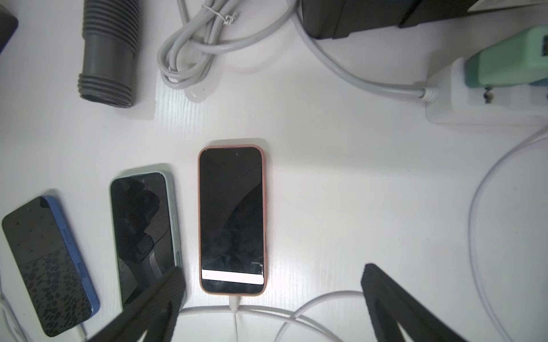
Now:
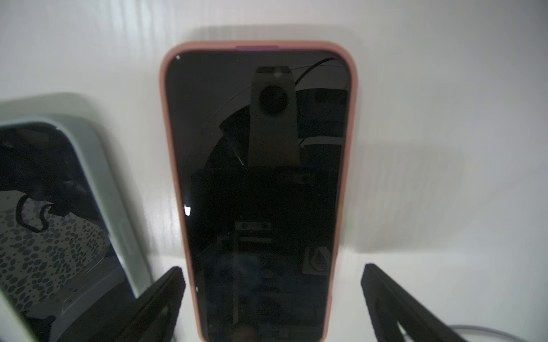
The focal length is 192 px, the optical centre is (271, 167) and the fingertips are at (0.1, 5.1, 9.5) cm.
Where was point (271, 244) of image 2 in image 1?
[236, 224]
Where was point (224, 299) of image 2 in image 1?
[214, 256]
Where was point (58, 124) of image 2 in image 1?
[161, 172]
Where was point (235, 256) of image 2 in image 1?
[220, 230]
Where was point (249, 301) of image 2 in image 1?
[225, 258]
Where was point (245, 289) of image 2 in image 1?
[224, 250]
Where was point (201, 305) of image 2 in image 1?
[202, 263]
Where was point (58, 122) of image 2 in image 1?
[161, 172]
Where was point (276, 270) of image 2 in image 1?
[238, 239]
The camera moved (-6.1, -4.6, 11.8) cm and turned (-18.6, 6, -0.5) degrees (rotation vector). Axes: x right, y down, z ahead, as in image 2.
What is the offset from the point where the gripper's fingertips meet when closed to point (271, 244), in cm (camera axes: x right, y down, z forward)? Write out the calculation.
Match in image 1: (236, 224)
Lens distortion: small
With the camera's turn undone = (236, 224) rotated by (18.6, -6, 0.5) degrees = (216, 160)
Shift in y = 160 - 244 = -84 px
Pixels from centre = 160 - 167 = -7 px
Depth = (focal length * move down - pixels from centre * move ahead) / shift = (192 * (-4.6) - (-7) * 11.8) / (-84) = (-883.2 - (-82.6)) / (-84) = -800.6 / (-84) = 9.5 cm
Right of the camera ~ 0.0 cm
Down from the camera ~ 3.6 cm
Offset = (right, down, depth) - fingertips = (0.0, 3.6, 9.5) - (0.1, 5.1, 9.5) = (-0.1, -1.5, 0.0) cm
Between the fingers? maybe
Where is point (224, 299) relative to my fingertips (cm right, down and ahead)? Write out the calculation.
Match in image 1: (214, 256)
Lens distortion: small
With the camera's turn undone = (214, 256) rotated by (18.6, -6, 0.5) degrees = (197, 189)
Shift in y = 189 - 299 = -110 px
Pixels from centre = 189 - 167 = 22 px
Depth = (focal length * move down - pixels from centre * move ahead) / shift = (192 * (-4.6) - 22 * 11.8) / (-110) = (-883.2 - 259.6) / (-110) = -1142.8 / (-110) = 10.4 cm
Right of the camera ~ -2.5 cm
Down from the camera ~ 6.7 cm
Offset = (right, down, depth) - fingertips = (-2.5, 6.7, 10.4) - (0.1, 5.1, 9.5) = (-2.6, 1.6, 0.9) cm
Between the fingers? no
